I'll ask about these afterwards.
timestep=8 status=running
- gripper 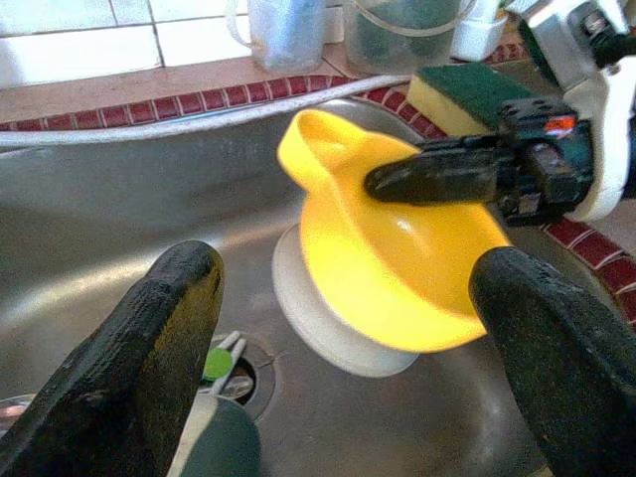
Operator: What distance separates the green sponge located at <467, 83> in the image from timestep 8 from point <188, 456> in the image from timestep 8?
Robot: 12.2 inches
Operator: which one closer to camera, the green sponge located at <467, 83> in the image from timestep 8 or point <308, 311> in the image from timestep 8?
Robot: point <308, 311> in the image from timestep 8
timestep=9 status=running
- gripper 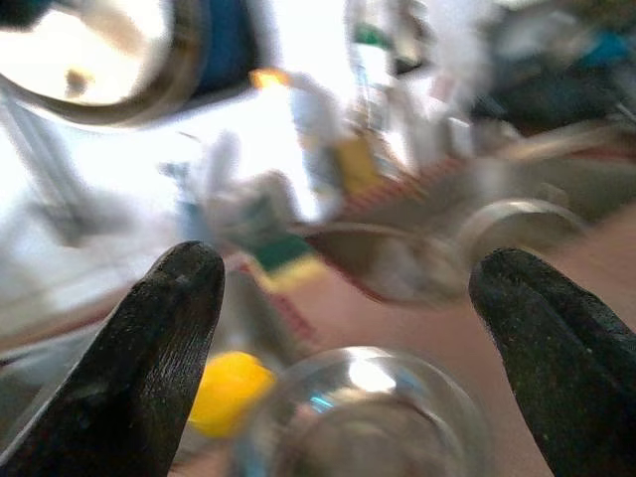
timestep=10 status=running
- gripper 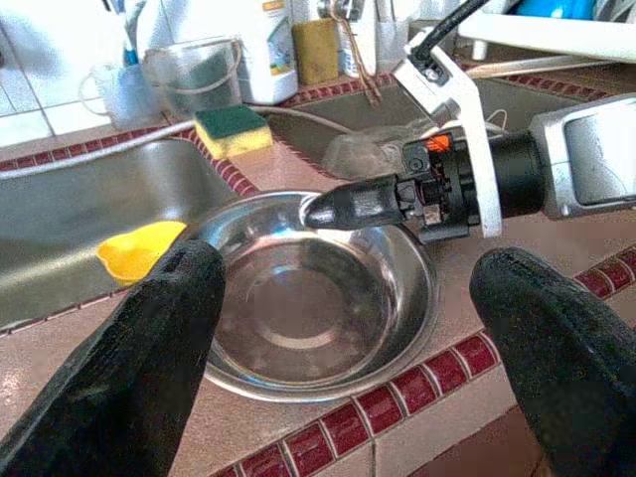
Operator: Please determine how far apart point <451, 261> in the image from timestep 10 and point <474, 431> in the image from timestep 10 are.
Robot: 4.1 inches
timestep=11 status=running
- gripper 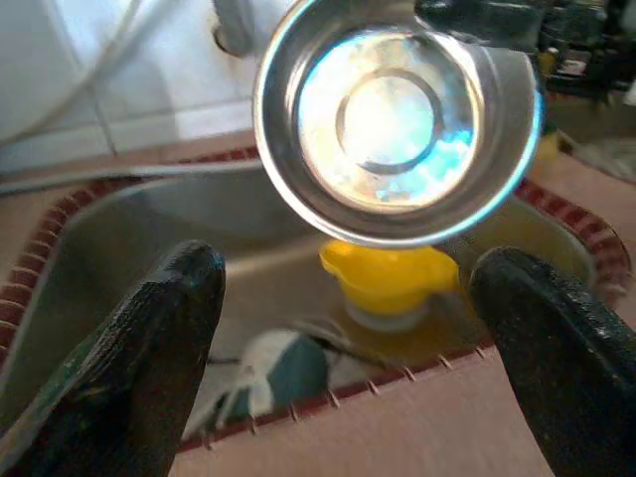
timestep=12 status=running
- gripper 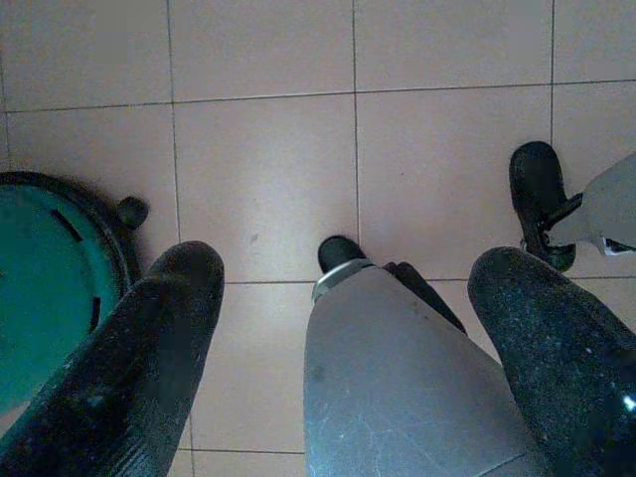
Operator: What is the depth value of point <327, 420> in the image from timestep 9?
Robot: 10.4 inches
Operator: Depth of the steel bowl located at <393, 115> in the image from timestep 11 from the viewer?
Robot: 8.9 inches
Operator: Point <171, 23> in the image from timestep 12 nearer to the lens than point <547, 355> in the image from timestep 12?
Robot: no
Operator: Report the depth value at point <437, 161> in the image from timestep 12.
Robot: 23.9 inches
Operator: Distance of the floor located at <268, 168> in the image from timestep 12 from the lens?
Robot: 24.3 inches
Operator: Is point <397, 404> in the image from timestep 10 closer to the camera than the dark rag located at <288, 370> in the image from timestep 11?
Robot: yes
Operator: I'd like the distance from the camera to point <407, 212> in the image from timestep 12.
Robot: 24.4 inches
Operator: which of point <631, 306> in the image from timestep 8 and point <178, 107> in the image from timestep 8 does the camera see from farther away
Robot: point <178, 107> in the image from timestep 8
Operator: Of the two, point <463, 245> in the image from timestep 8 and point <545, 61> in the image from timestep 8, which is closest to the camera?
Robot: point <545, 61> in the image from timestep 8
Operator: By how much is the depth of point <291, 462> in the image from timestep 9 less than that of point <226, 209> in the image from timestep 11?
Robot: 8.7 inches
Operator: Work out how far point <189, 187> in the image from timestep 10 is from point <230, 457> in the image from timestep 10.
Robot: 17.0 inches
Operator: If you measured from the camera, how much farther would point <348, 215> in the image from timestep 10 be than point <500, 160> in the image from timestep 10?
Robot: 1.4 inches
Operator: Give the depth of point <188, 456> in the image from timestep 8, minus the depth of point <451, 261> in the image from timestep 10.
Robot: -1.8 inches
